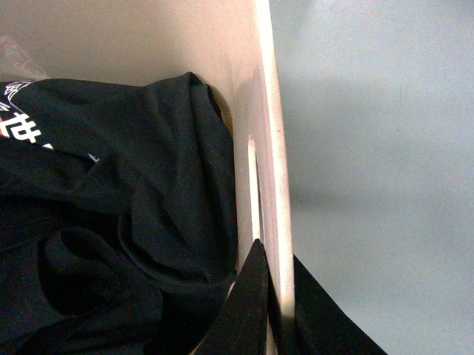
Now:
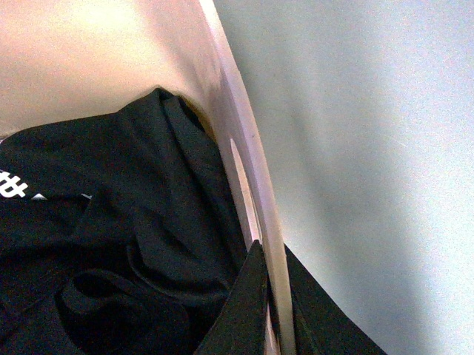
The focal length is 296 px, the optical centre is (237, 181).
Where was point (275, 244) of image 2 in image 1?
moved
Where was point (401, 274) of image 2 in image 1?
out of view
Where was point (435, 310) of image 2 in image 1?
out of view
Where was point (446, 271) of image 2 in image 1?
out of view
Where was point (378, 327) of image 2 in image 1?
out of view
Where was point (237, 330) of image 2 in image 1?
on the gripper
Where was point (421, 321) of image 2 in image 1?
out of view
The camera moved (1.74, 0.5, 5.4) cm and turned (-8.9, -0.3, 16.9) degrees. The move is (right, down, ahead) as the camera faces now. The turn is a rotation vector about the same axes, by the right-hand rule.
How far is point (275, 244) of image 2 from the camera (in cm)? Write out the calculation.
In image 1: it moved, so can't triangulate
Depth ~ 7.8 cm
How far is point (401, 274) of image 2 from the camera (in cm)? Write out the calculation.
In image 1: out of view, so can't triangulate
Depth ~ 30.1 cm
